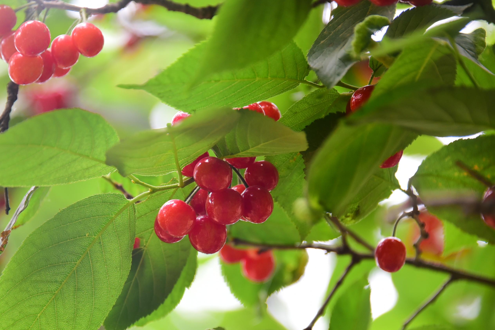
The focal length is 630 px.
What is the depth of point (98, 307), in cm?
25.9
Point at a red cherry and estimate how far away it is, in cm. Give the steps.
Pixel: (207, 235)
Edge pixels: (193, 225), (222, 246)
Apparent span = sqrt((222 - 193)**2 + (246 - 225)**2) = 36 px
Real span ~ 1.5 cm
Distance from the camera = focal length * real span / apparent span = 630 * 1.5 / 36 = 26.2 cm
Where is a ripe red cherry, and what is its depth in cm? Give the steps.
Pixel: (212, 174)
Edge pixels: (194, 169), (230, 179)
Apparent span = sqrt((230 - 194)**2 + (179 - 169)**2) = 37 px
Real span ~ 1.4 cm
Distance from the camera = focal length * real span / apparent span = 630 * 1.4 / 37 = 23.8 cm
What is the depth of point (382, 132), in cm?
20.4
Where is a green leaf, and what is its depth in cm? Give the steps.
Pixel: (227, 81)
Edge pixels: (121, 86), (308, 70)
Apparent span = sqrt((308 - 121)**2 + (86 - 70)**2) = 188 px
Real span ~ 7.4 cm
Distance from the camera = focal length * real span / apparent span = 630 * 7.4 / 188 = 24.8 cm
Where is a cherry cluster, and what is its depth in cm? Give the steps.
Pixel: (220, 195)
Edge pixels: (175, 242), (280, 114)
Apparent span = sqrt((280 - 175)**2 + (242 - 114)**2) = 166 px
Real span ~ 6.8 cm
Distance from the camera = focal length * real span / apparent span = 630 * 6.8 / 166 = 25.8 cm
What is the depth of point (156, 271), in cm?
29.8
